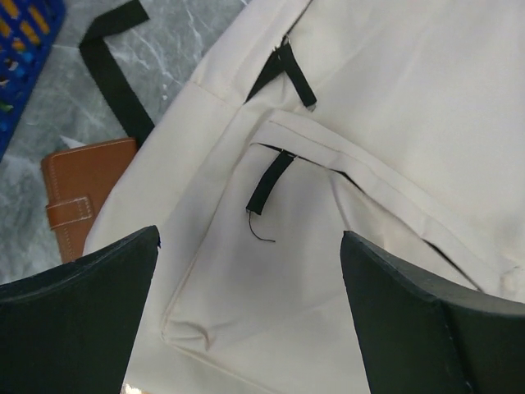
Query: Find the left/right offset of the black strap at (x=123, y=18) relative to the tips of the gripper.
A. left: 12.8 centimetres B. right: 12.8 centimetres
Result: A
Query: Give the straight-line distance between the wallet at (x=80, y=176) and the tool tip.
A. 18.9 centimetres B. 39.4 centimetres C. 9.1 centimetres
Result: A
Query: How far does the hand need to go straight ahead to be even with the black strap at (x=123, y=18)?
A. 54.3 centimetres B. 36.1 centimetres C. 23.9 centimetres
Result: C
